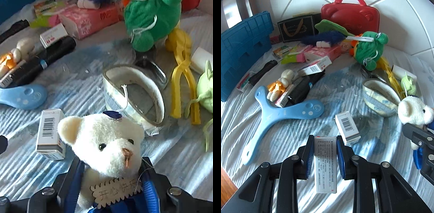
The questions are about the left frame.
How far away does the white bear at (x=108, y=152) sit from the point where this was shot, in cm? Its depth is about 9 centimetres.
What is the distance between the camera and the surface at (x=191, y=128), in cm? That's 21 centimetres.
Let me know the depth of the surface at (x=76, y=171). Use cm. That's 9 centimetres.
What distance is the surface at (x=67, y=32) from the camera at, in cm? Depth: 36 centimetres.
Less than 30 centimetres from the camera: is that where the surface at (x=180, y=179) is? Yes
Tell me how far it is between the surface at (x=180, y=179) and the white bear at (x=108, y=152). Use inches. That's roughly 5 inches.
